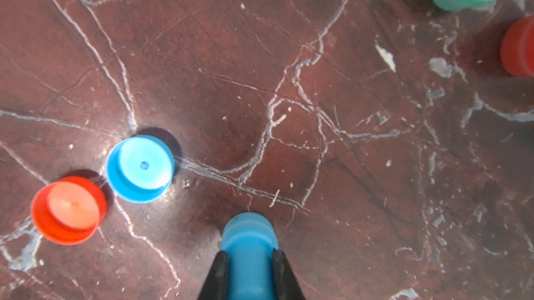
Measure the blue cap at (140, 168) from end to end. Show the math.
Real size ~ 2.7 cm
Opposite edges: (140, 135), (140, 203)
Size in the image = 203 - 135 = 68 px
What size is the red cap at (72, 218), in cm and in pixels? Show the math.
Real size ~ 2.7 cm
Opposite edges: (56, 181), (83, 241)
Size in the image = sqrt((83 - 56)**2 + (241 - 181)**2) = 66 px
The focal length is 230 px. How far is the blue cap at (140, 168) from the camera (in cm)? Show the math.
Distance = focal length * real size / size in the image = 230 * 2.7 / 68 = 9.1 cm
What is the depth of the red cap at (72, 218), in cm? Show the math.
Distance = focal length * real size / size in the image = 230 * 2.7 / 66 = 9.4 cm
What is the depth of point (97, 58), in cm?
9.4
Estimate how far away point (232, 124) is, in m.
0.103
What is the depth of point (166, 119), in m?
0.101
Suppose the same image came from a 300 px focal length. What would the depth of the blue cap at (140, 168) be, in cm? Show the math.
Distance = focal length * real size / size in the image = 300 * 2.7 / 68 = 11.9 cm
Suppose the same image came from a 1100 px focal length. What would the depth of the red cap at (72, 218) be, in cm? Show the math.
Distance = focal length * real size / size in the image = 1100 * 2.7 / 66 = 45.0 cm
